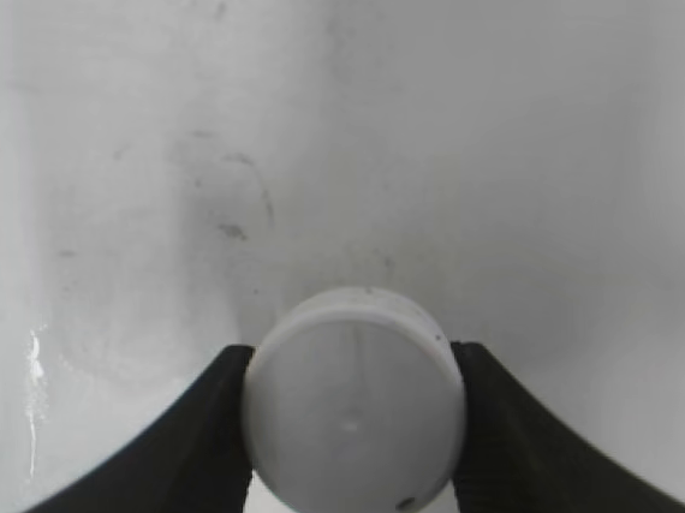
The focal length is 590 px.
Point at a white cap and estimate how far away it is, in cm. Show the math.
Position in the image: (355, 405)
Edge pixels: (243, 408), (465, 408)
Size in the image = 465 - 243 = 222 px
True size: about 3.8 cm
Distance = focal length * true size / size in the image = 590 * 3.8 / 222 = 10.1 cm
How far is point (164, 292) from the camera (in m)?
0.122
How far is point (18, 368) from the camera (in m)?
0.129
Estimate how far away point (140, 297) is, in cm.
12.2
